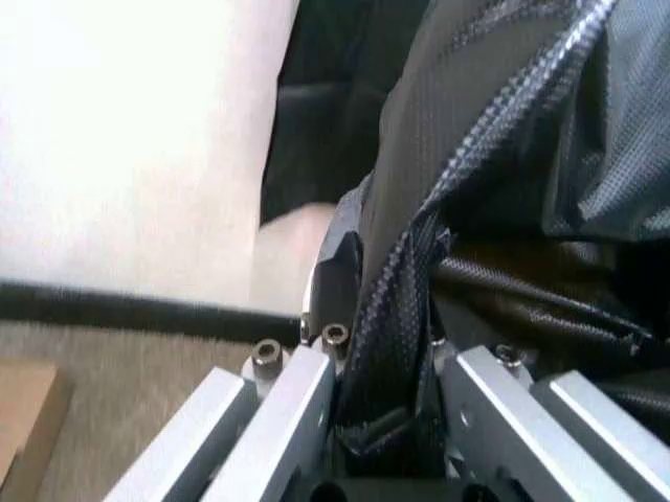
distant one of pixel (x=29, y=433), pixel (x=428, y=142): pixel (x=29, y=433)
closer: pixel (x=40, y=214) or pixel (x=268, y=289): pixel (x=40, y=214)
camera-nearest of pixel (x=338, y=26) and pixel (x=214, y=196): pixel (x=338, y=26)
camera depth of pixel (x=19, y=39): 27.3cm
real distance pixel (x=428, y=142) to pixel (x=338, y=26): 21.4cm
